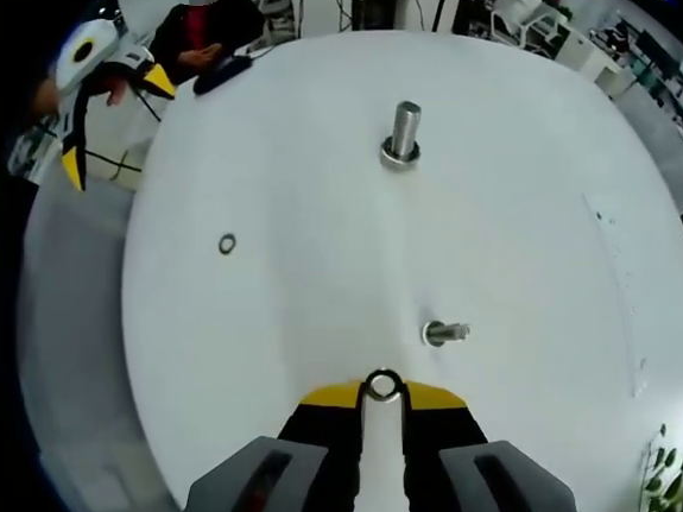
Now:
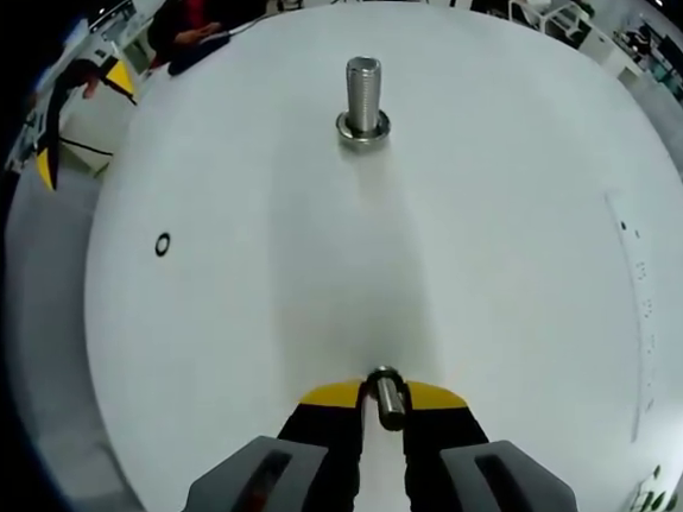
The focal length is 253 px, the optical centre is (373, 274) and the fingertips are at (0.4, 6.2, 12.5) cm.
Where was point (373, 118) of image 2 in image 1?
[410, 145]
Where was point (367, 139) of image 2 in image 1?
[404, 162]
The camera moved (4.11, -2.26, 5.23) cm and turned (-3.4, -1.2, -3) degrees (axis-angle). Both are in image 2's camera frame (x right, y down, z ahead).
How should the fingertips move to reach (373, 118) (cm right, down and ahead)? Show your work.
Same point in image 1: (410, 145)
Lens distortion: too large to triangulate
Depth ≈ 13.4 cm
Right of the camera ≈ 0.0 cm
Down from the camera ≈ -9.6 cm
Offset = (right, down, depth) - fingertips = (0.0, -9.6, 13.4) - (0.4, 6.2, 12.5) = (-0.4, -15.8, 0.9) cm
Between the fingers? no
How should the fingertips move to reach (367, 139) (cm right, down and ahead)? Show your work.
Same point in image 1: (404, 162)
Lens distortion: too large to triangulate
Depth ≈ 14.5 cm
Right of the camera ≈ -0.4 cm
Down from the camera ≈ -8.6 cm
Offset = (right, down, depth) - fingertips = (-0.4, -8.6, 14.5) - (0.4, 6.2, 12.5) = (-0.8, -14.8, 2.0) cm
Between the fingers? no
